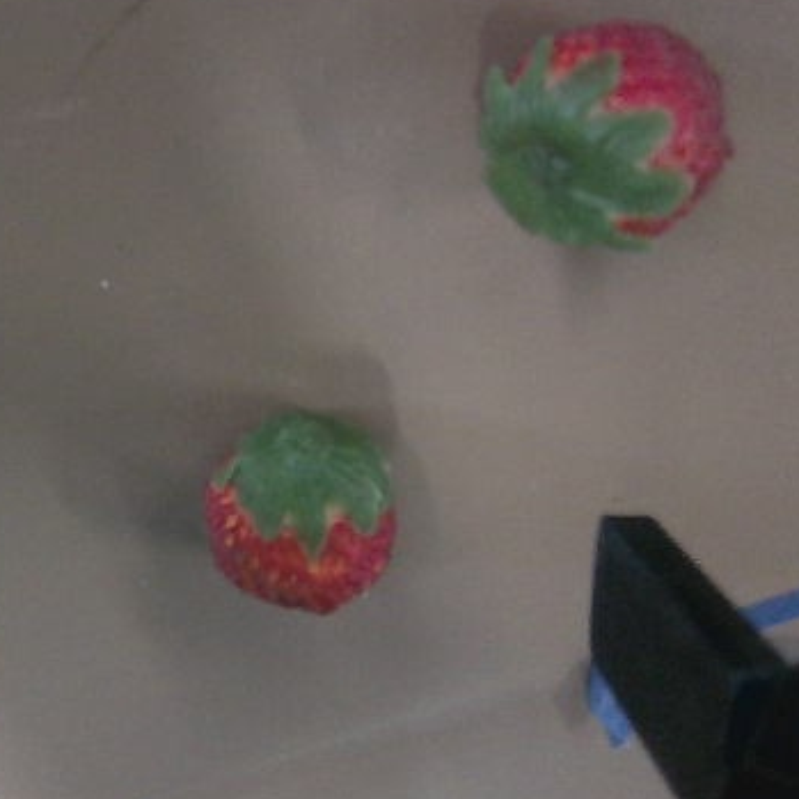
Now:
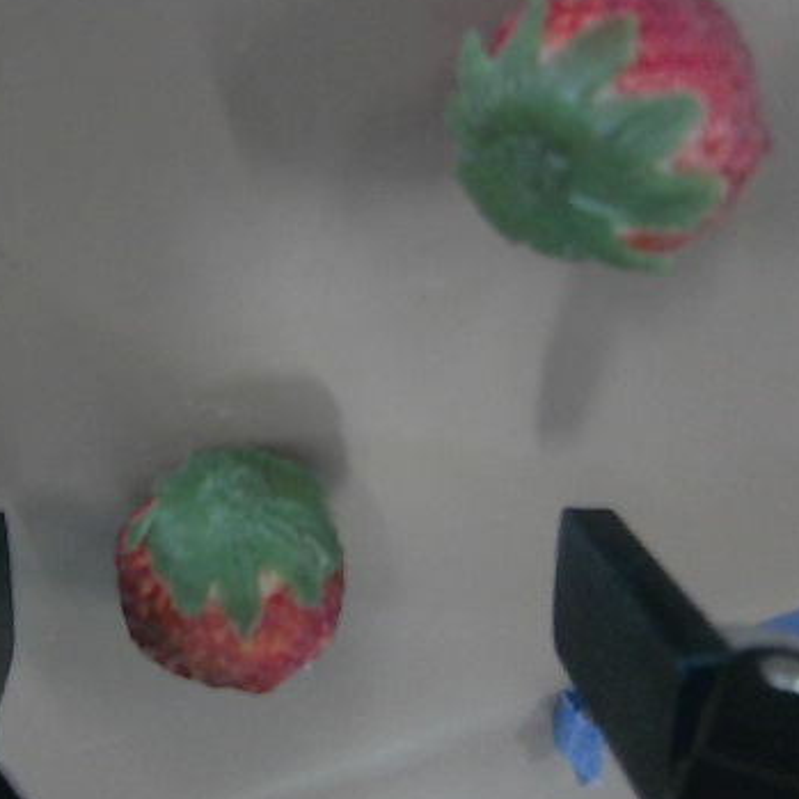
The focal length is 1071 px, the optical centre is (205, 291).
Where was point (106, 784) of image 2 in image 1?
[186, 725]
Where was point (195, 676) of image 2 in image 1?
[270, 596]
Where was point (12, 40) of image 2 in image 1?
[137, 73]
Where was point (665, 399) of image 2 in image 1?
[672, 381]
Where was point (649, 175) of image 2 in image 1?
[630, 172]
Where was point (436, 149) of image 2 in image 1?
[470, 162]
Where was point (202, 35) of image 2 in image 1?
[283, 69]
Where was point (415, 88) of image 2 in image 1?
[452, 111]
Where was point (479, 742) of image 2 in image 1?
[519, 703]
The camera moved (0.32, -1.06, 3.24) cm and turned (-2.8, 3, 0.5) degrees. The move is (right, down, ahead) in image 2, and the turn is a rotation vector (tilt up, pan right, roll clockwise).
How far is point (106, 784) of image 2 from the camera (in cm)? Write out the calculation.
Match in image 1: (186, 725)
Lens distortion: small
With the camera's turn undone = (186, 725) rotated by (2.8, -3, -0.5) degrees = (134, 666)
Disparity in y = 666 − 784 = -118 px
Pixels from centre = 666 − 291 = 375 px
Depth = (focal length × move down − pixels from centre × move ahead) ÷ disparity = (1071 × (-1.06) − 375 × 3.24) ÷ (-118) = (-1135.26 − 1215) ÷ (-118) = -2350.26 ÷ (-118) = 19.9 cm
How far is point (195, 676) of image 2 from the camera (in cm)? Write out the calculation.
Match in image 1: (270, 596)
Lens distortion: small
With the camera's turn undone = (270, 596) rotated by (2.8, -3, -0.5) degrees = (216, 539)
Disparity in y = 539 − 676 = -137 px
Pixels from centre = 539 − 291 = 248 px
Depth = (focal length × move down − pixels from centre × move ahead) ÷ disparity = (1071 × (-1.06) − 248 × 3.24) ÷ (-137) = (-1135.26 − 803.52) ÷ (-137) = -1938.78 ÷ (-137) = 14.2 cm
